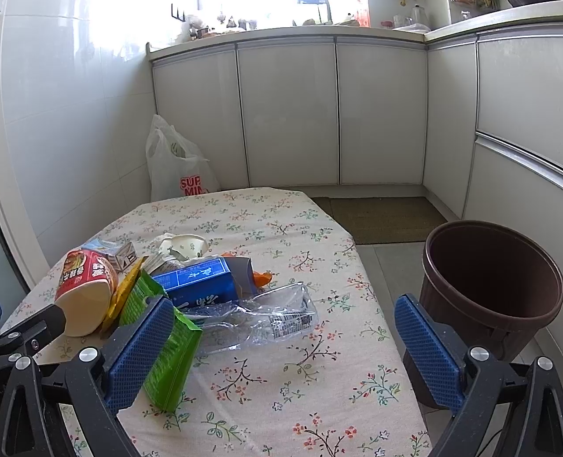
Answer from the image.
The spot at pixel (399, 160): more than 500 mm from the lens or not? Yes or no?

Yes

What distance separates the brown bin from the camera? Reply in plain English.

Roughly 415 mm from the viewpoint.

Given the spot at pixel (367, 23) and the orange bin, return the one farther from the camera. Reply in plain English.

There isn't an orange bin in this view.

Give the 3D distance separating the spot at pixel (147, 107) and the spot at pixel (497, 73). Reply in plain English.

Around 1283 mm, point to point.

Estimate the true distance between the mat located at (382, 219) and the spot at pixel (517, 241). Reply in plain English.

Best guess: 688 mm.

